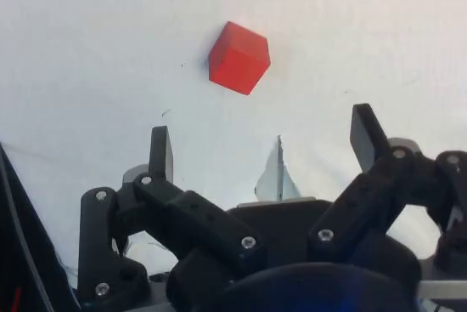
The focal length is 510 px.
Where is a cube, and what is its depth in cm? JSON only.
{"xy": [239, 58], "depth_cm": 53.7}
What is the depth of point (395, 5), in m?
0.548
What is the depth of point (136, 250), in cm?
87.8
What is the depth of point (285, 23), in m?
0.563
